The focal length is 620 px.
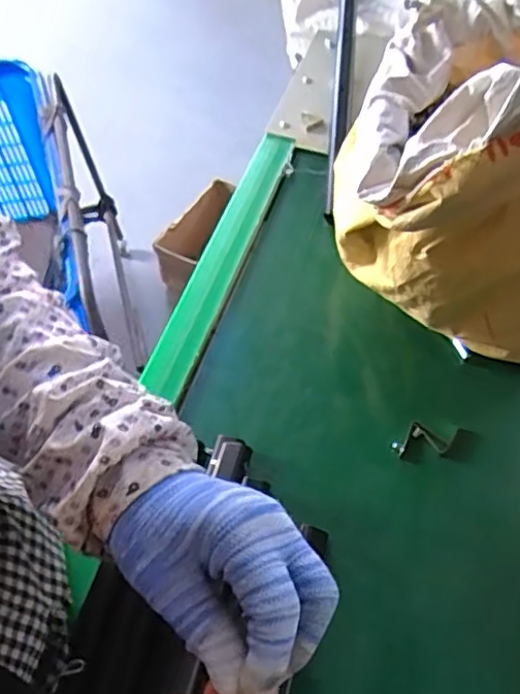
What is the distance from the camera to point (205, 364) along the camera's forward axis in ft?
2.000

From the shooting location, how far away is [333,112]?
826 mm

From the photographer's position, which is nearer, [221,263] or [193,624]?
[193,624]

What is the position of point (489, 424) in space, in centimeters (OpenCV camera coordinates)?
(20.1, 6.8, 51.9)

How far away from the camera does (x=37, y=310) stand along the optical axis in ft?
1.210

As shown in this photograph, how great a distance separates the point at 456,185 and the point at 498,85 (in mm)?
62

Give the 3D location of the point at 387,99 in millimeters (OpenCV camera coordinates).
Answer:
(95, -178, 470)

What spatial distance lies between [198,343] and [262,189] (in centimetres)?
23.0

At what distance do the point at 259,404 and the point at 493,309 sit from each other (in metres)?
0.221

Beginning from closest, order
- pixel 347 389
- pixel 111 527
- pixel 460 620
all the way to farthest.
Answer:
pixel 111 527, pixel 460 620, pixel 347 389

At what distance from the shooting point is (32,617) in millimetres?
380

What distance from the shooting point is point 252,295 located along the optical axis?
649 mm

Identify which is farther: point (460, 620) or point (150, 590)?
point (460, 620)

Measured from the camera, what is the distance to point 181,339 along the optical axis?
61.1cm

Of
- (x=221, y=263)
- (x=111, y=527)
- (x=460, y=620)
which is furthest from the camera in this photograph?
(x=221, y=263)

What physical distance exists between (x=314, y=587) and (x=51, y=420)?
0.152 meters

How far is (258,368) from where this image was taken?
596 millimetres

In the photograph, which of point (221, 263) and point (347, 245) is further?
point (221, 263)

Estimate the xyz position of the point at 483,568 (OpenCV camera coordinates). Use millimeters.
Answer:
(180, 179, 465)

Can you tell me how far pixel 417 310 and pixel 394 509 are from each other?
0.177 meters

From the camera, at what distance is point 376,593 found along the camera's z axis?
465 millimetres

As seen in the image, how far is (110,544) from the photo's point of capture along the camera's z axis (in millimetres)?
291
